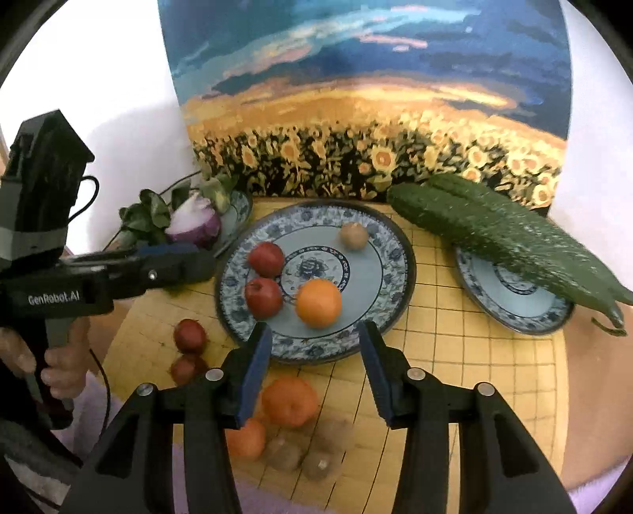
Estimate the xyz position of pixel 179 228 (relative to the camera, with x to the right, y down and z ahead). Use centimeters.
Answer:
(-14.5, -3.7, 22.4)

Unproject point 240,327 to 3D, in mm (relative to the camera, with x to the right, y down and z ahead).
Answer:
(-61, 51, 182)

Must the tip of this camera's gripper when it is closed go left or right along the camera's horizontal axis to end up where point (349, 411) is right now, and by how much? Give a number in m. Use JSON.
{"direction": "right", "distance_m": 0.020}

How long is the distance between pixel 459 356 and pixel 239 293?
0.625 feet

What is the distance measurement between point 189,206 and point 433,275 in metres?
0.26

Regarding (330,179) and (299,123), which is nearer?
(299,123)

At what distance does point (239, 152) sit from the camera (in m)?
0.29

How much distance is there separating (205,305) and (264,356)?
5.96 inches

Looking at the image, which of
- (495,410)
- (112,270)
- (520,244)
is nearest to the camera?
(495,410)

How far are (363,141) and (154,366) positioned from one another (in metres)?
0.32

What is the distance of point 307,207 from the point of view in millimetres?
263

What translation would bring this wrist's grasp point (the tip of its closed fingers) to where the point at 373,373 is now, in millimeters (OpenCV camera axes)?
(21, 6, -43)

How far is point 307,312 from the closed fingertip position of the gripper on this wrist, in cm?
3.6

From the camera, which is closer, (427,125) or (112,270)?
(112,270)

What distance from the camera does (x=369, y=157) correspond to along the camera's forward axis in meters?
0.24

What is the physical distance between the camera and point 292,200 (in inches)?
12.30

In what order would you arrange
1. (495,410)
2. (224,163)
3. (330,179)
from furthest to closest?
(224,163) → (330,179) → (495,410)

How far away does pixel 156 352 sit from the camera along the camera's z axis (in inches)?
7.57

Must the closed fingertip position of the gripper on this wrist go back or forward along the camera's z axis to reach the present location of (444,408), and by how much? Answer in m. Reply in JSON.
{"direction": "back", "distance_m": 0.073}

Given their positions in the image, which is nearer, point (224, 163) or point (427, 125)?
point (427, 125)

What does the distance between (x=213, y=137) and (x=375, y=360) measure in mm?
337

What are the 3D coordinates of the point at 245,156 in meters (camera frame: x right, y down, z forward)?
(-0.098, -0.145, 0.295)

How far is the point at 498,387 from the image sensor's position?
0.403ft

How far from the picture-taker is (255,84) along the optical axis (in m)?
0.22

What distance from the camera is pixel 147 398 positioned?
5.5cm

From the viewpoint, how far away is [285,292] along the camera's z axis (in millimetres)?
209

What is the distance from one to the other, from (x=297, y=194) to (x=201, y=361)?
23.4 cm
